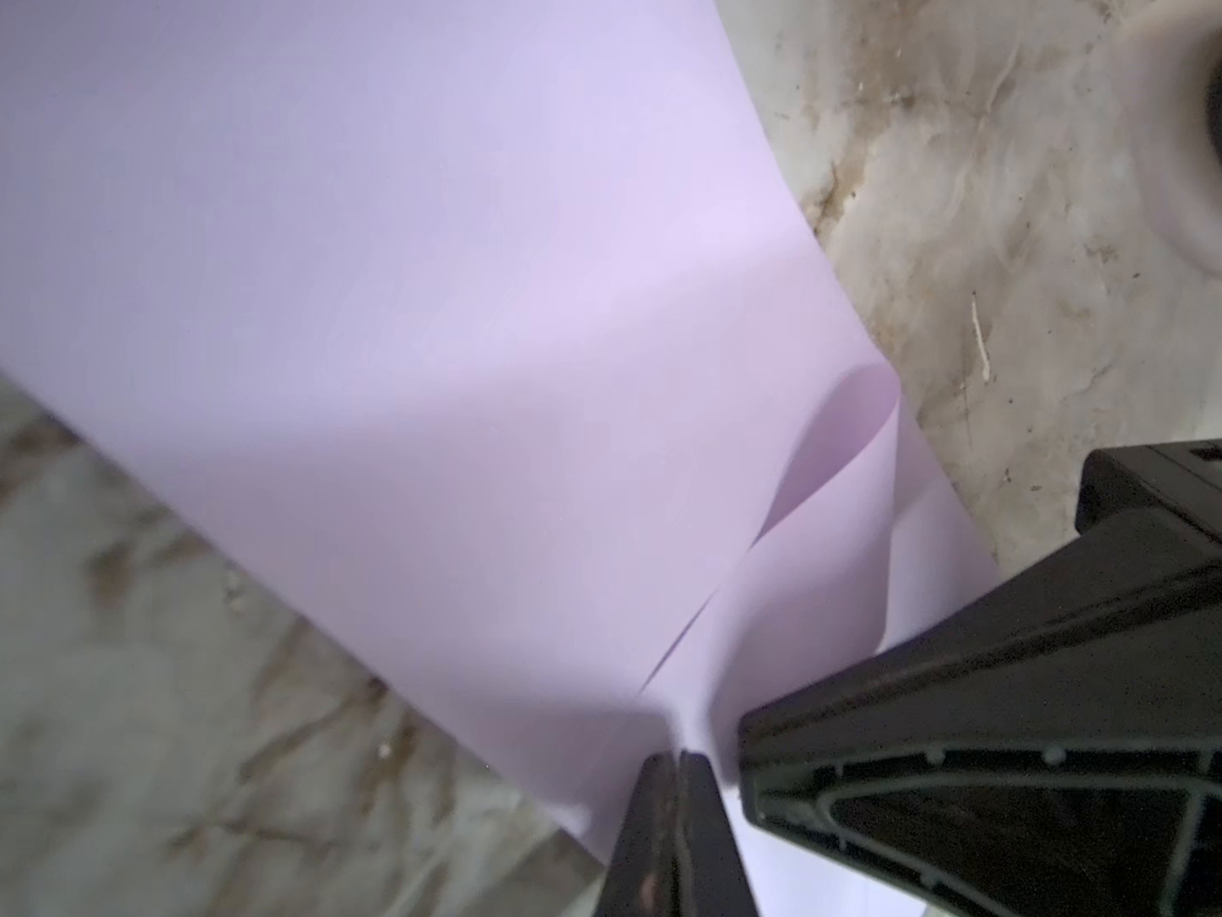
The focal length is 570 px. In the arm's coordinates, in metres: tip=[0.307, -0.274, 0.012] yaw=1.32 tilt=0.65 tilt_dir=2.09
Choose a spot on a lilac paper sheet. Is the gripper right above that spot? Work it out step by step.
Lilac paper sheet: at (357, 214)
Where the gripper would land: (664, 785)
Offset right in the picture ≈ -0.044 m
Offset up in the picture ≈ 0.081 m
Picture right, in the arm's axes = (cos(yaw), sin(yaw)) = (cos(1.32), sin(1.32)) = (0.248, 0.969)
Picture up, in the arm's axes = (-sin(yaw), cos(yaw)) = (-0.969, 0.248)
Move = offset right × picture right + offset up × picture up = -0.044 × (0.248, 0.969) + 0.081 × (-0.969, 0.248) = (-0.089, -0.023) m
New position = tip + move = (0.307, -0.274) + (-0.089, -0.023) = (0.218, -0.297) m
Length of the move = √((-0.089)² + (-0.023)²) = 0.092 m
Lined up (within 0.02 m)? 0.092 ≥ 0.02, so no
